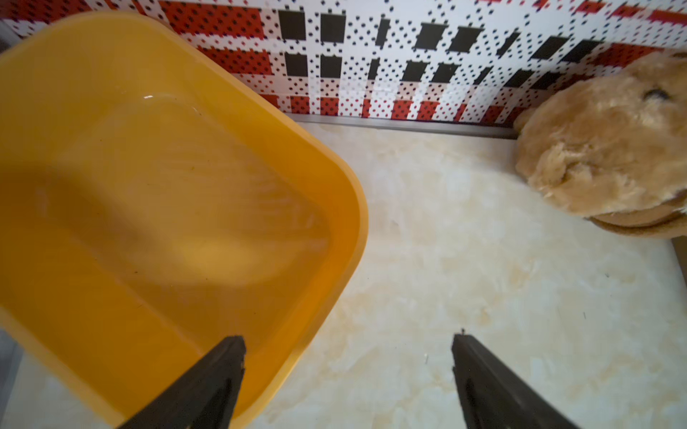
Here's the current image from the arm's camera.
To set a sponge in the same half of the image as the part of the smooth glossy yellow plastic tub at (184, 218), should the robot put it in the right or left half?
left
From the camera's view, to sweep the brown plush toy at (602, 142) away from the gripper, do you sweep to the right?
yes
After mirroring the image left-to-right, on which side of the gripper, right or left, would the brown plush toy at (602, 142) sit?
left
